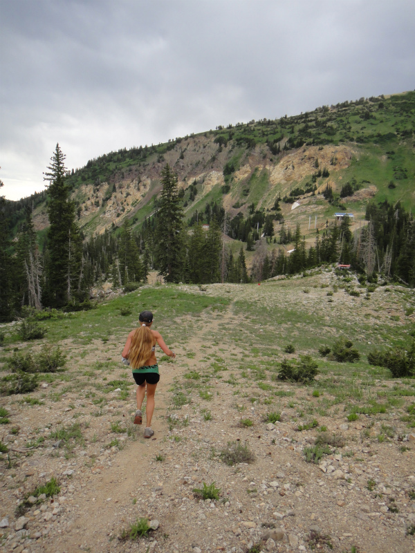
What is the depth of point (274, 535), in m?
3.90
